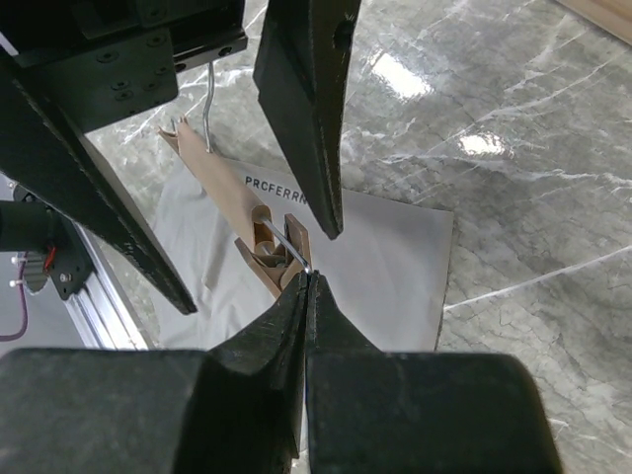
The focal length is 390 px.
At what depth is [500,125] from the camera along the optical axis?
0.246 m

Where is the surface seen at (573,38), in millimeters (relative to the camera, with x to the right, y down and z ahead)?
(147, -116, 227)

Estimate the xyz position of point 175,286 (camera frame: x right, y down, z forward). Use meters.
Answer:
(-0.050, 0.018, 0.131)

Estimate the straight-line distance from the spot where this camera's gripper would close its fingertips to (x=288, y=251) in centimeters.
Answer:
2.1

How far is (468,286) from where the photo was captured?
25.4cm

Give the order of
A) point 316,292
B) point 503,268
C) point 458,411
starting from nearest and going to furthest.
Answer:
point 458,411, point 316,292, point 503,268

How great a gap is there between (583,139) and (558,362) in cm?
13.2

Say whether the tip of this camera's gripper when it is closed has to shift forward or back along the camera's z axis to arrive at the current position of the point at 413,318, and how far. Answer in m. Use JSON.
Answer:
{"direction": "forward", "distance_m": 0.122}

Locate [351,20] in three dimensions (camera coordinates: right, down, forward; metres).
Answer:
(0.008, -0.061, 0.110)

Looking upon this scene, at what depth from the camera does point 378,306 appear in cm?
28.3

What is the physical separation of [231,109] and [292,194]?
0.352ft

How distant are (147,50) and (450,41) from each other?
214 millimetres

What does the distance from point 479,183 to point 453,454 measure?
0.807 ft

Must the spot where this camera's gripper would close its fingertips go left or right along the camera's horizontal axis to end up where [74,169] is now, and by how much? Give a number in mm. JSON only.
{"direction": "left", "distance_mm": 57}

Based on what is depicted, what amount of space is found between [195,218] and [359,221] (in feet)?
0.573

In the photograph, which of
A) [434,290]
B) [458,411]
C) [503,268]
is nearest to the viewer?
[458,411]

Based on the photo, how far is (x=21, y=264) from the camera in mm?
531

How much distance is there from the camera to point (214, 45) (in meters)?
0.147

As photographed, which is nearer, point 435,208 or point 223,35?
point 223,35

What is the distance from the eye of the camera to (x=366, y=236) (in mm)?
289

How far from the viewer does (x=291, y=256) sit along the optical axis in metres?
0.163

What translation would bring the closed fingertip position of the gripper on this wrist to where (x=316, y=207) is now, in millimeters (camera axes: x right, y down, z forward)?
(2, -30, 11)

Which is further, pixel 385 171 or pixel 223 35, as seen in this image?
pixel 385 171

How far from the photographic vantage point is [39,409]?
1.22 inches

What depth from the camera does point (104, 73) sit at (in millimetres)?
118

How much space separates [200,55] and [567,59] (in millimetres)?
211

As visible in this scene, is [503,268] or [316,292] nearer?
[316,292]
